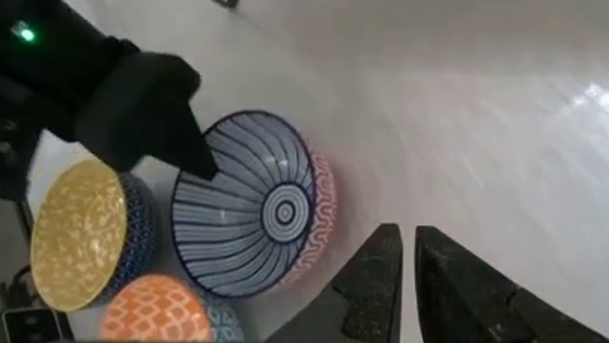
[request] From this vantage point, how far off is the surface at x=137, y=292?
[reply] 0.36 meters
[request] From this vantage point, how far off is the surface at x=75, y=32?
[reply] 0.28 meters
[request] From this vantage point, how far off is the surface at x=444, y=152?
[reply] 0.30 meters
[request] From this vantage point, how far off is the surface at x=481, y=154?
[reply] 0.28 meters
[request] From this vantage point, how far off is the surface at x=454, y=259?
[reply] 0.09 meters
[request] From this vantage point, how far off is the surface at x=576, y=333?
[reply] 0.06 meters
